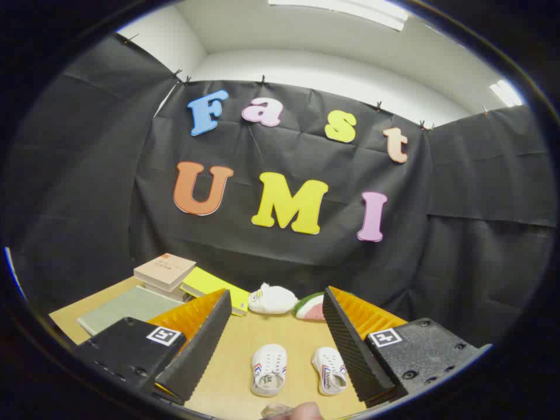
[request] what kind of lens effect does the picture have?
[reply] wide fisheye with dark rounded edges
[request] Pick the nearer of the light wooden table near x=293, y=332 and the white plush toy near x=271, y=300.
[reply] the light wooden table
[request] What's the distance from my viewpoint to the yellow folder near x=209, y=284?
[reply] ~62.2 centimeters
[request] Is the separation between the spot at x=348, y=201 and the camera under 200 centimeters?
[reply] yes
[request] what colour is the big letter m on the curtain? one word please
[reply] yellow
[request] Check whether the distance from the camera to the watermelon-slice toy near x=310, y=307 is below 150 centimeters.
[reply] yes
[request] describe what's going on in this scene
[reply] a two-fingered gripper is held over a light wooden table with a pair of small white shoes between its jaws. books, a yellow item, a white plush-looking object and something that looks like a watermelon slice sit further back. behind the table, colourful letters spelling "fast umi" hang on a black curtain.
